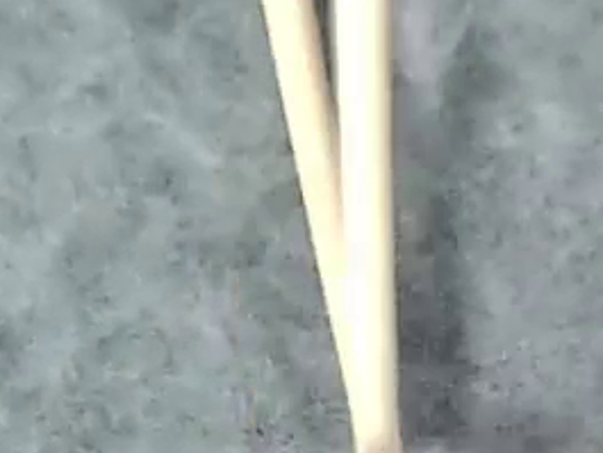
Prompt: Guess how far pixel (19, 30) is from the lens. Answer in cm. Round it.
Response: Around 15 cm.

Prompt: For this image, determine the depth of pixel (7, 390). Answer in cm. Round it.
Response: Around 17 cm.

Prompt: If I'm looking through this camera, how far away is pixel (255, 422) in cm? Round it.
Response: Around 16 cm.

Prompt: distance from pixel (199, 53) to pixel (438, 360) in cm? Round it.
Response: Around 6 cm.

Prompt: What's the distance to pixel (199, 53) from the camera position in cm? Round it.
Response: Around 14 cm.

Prompt: Distance between pixel (7, 390) and pixel (19, 30) please
Answer in cm. Round it.
Response: Around 6 cm.

Prompt: If I drew a straight line from pixel (255, 422) to pixel (488, 292), how long would it be in cm? Round it.
Response: Around 4 cm.

Prompt: Depth to pixel (488, 292), please. Answer in cm. Round it.
Response: Around 15 cm.

